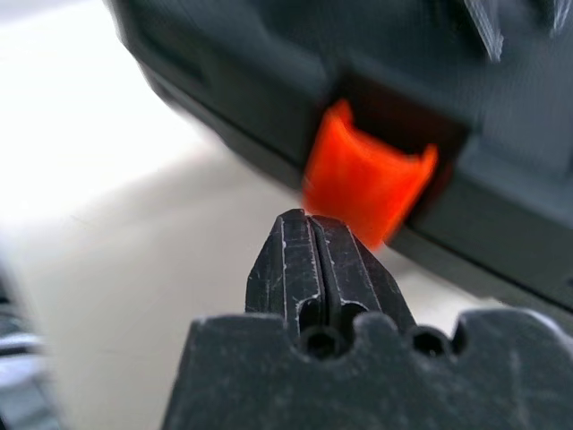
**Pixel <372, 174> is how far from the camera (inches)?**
Approx. 3.1 in

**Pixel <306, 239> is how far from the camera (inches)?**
Approx. 3.0 in

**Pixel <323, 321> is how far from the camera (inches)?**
Approx. 2.5 in

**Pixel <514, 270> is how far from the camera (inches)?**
Approx. 3.2 in

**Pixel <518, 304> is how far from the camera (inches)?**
Approx. 3.5 in

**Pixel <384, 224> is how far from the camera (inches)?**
Approx. 3.4 in

